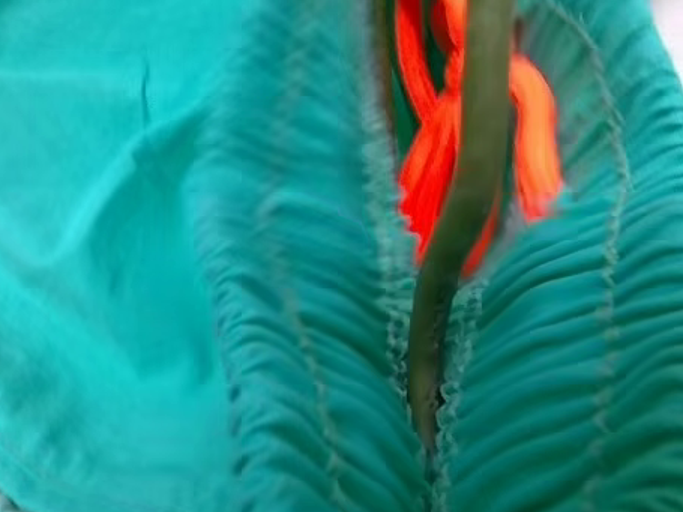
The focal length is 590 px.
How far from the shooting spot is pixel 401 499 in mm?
66

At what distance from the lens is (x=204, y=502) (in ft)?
0.33

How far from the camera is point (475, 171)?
82mm

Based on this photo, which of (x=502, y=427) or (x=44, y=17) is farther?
(x=44, y=17)

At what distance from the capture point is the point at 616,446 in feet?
0.21

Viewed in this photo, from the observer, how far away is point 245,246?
0.279 feet

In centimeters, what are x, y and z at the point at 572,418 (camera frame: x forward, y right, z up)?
(6.7, 2.6, -1.8)

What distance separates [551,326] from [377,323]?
0.87 inches

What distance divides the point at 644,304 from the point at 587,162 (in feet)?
0.07

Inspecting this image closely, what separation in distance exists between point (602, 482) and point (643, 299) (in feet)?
0.07

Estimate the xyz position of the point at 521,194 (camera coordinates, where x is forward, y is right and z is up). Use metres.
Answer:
(0.087, 0.026, 0.009)

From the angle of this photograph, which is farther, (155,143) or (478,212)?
(155,143)

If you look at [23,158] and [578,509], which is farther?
[23,158]

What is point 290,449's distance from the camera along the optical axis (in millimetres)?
64

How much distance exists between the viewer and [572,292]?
0.244 ft

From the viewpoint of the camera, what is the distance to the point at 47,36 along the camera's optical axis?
14.2 cm

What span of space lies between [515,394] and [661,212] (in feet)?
0.10

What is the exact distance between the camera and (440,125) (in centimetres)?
9.6

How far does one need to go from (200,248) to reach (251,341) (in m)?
0.02

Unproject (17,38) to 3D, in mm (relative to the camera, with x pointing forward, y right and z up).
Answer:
(142, -79, 53)

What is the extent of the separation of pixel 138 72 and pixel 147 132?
1.7 cm
